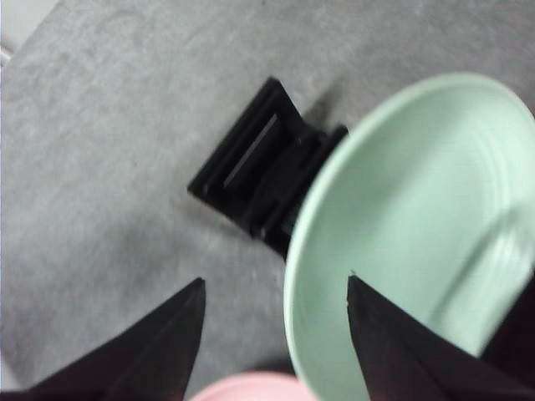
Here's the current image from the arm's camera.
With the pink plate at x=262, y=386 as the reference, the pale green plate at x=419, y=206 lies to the right in the picture.
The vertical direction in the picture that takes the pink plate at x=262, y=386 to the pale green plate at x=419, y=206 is up.
